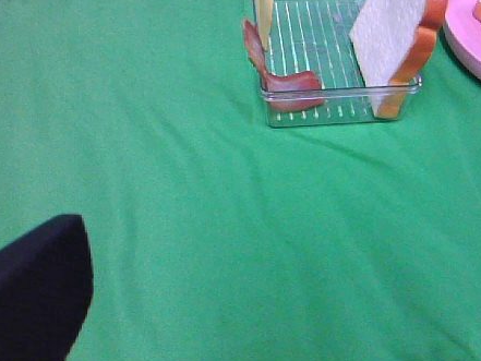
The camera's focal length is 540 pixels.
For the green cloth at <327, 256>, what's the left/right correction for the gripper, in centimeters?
Maybe 1.8 cm right.

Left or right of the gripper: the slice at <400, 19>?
I'd say right.

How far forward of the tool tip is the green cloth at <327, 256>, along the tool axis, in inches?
Around 8.8 in to go.

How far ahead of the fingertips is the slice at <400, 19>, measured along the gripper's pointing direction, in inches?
The slice at <400, 19> is 12.8 in ahead.

